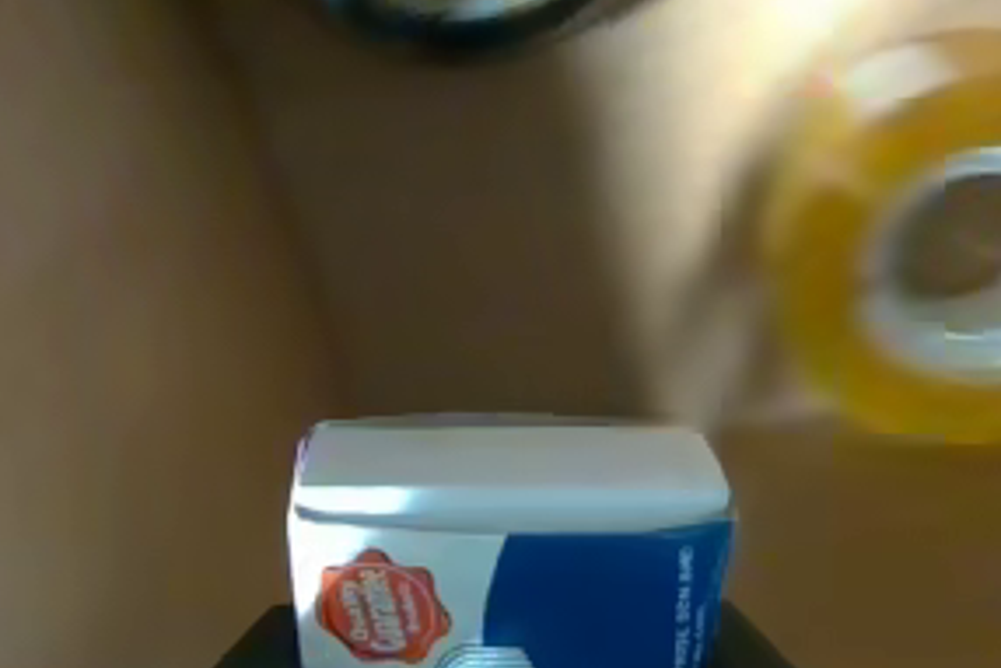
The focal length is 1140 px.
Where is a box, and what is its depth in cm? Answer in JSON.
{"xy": [509, 547], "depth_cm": 7.4}
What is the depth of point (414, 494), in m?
0.07
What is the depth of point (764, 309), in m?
0.17
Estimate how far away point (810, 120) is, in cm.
15.7
